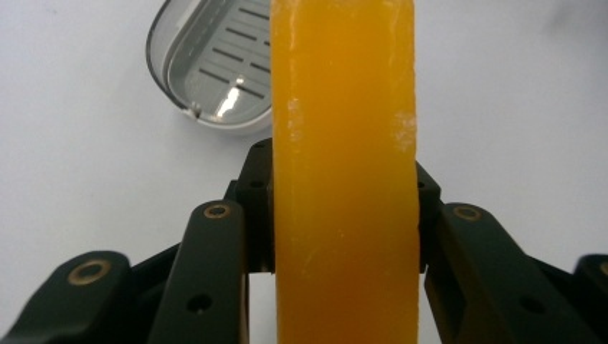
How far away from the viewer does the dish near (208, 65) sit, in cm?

19.5 cm

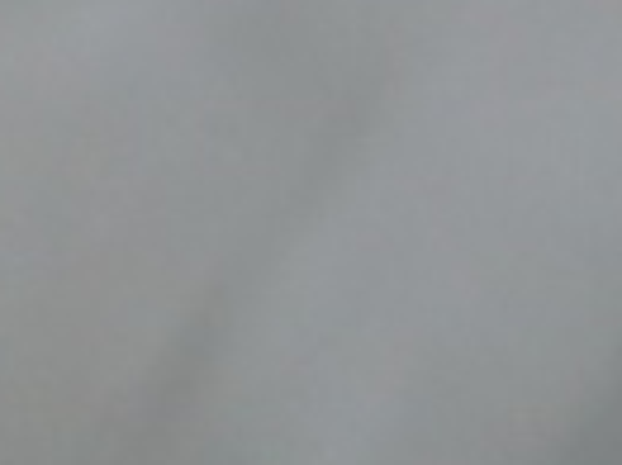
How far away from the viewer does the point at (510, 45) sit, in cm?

20.4 cm

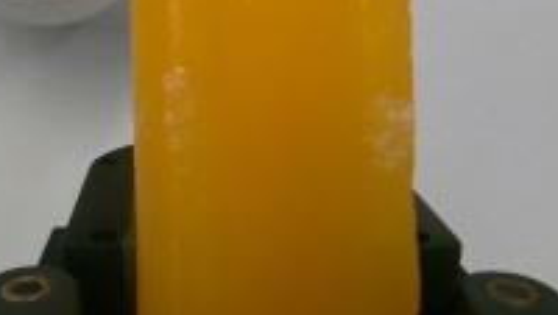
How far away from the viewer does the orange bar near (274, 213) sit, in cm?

7.3 cm

